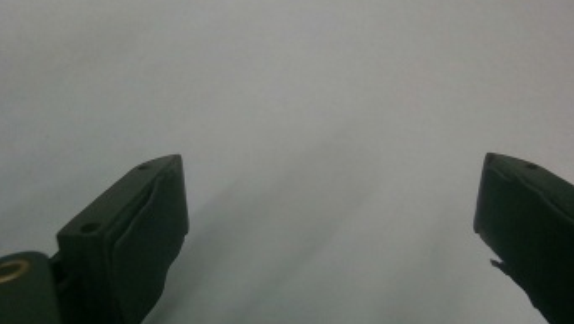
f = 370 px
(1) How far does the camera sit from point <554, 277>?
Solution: About 7.0 centimeters.
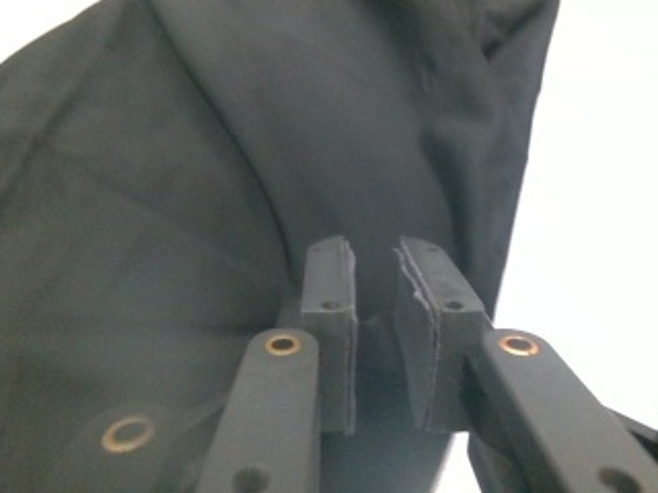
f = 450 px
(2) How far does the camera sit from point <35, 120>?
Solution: About 18.3 centimeters.
